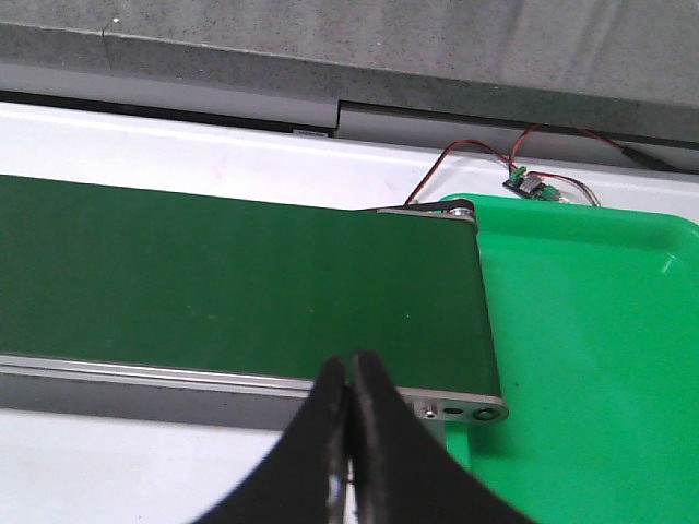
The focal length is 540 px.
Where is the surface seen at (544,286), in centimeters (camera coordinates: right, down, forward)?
(17.0, 3.2, 46.3)

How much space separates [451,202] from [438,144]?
0.577 feet

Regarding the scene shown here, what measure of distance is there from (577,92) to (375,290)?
0.306m

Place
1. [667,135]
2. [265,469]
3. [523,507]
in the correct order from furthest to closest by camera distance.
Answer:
[667,135] > [523,507] > [265,469]

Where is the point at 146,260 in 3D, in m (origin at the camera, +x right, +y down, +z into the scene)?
(-0.132, 0.007, 0.358)

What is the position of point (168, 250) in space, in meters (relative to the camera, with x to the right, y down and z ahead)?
(-0.120, 0.001, 0.365)

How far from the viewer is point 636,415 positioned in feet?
1.269

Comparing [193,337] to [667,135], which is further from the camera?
[667,135]

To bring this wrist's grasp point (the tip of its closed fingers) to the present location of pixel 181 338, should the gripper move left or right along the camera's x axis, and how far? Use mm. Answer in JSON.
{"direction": "left", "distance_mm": 101}

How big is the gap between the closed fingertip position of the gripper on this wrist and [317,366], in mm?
208

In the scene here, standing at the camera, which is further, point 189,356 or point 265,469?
point 189,356

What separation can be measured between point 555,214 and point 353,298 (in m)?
0.236

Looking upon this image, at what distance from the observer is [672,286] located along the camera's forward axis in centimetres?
47.8

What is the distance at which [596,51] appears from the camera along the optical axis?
1.880ft

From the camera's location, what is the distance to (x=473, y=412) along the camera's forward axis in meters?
0.318

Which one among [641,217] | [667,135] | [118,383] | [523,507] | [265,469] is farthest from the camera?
[667,135]

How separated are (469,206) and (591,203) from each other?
0.630 ft

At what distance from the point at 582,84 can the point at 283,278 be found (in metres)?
0.364

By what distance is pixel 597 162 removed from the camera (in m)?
0.594

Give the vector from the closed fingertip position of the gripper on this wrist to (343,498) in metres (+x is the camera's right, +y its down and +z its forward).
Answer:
(-0.003, -0.002, -0.052)

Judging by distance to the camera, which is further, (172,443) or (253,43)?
(253,43)

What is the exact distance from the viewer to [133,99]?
0.562 m

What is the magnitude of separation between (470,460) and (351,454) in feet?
0.866

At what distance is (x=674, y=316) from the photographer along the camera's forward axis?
0.455 meters

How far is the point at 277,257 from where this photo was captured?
0.372 metres

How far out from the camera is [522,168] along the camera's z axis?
1.828 ft

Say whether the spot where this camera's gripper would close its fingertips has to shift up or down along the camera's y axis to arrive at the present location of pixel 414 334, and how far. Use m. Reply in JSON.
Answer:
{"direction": "down", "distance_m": 0.022}
